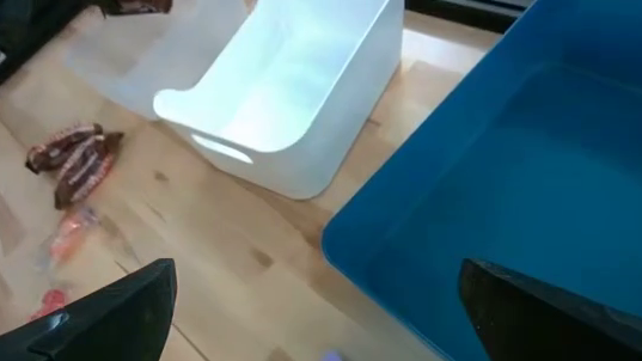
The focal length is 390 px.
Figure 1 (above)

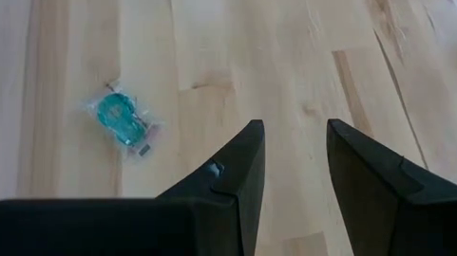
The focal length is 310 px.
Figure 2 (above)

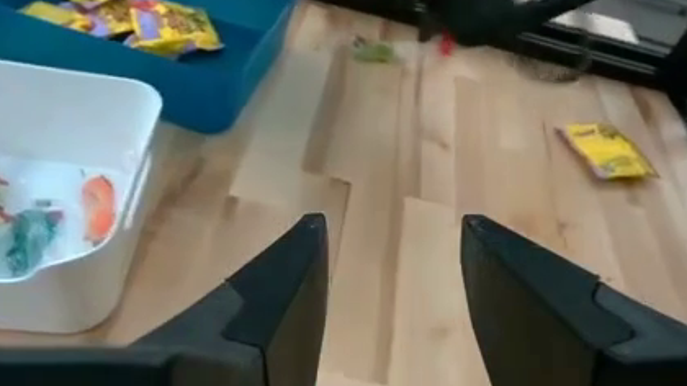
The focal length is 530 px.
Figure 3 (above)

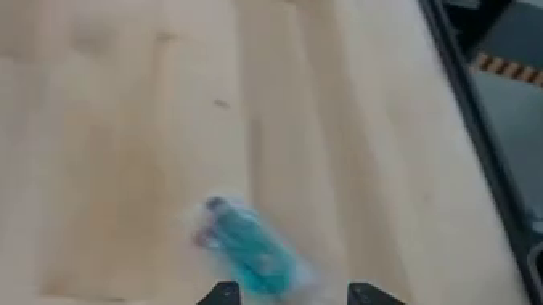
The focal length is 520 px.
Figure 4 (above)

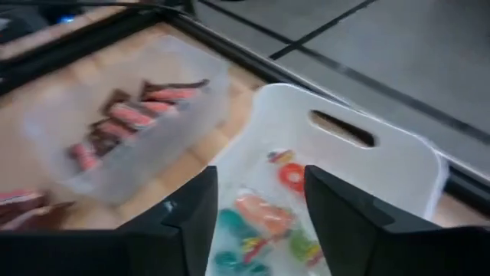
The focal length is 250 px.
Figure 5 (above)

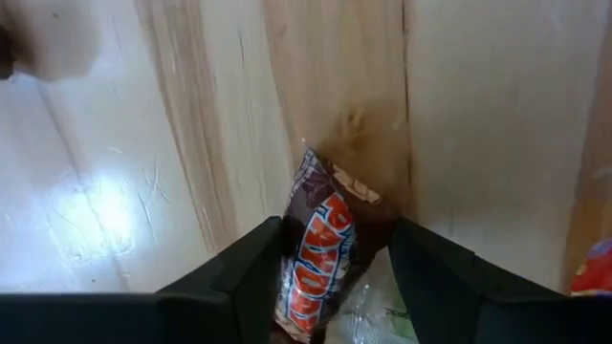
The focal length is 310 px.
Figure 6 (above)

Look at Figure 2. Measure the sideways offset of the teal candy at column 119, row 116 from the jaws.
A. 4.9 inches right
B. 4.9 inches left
B. 4.9 inches left

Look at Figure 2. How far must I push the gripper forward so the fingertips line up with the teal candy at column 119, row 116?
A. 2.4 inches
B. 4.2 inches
B. 4.2 inches

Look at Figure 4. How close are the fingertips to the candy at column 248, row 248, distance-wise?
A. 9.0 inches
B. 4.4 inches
B. 4.4 inches

